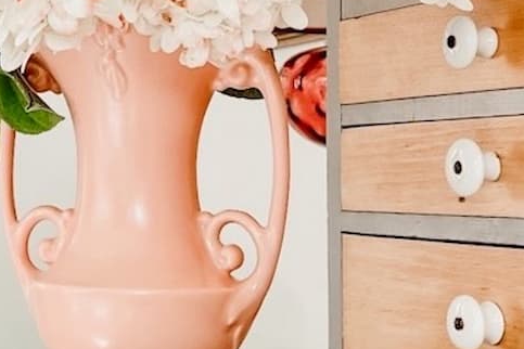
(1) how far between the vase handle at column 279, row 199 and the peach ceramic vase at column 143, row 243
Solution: 8.4 centimeters.
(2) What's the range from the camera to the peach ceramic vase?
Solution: 119.6 centimeters.
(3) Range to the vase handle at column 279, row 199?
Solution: 119.6 centimeters.
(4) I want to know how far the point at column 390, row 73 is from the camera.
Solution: 130.8 centimeters.
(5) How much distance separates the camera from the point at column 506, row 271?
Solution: 118.9 centimeters.
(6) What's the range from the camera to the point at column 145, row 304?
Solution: 118.0 centimeters.
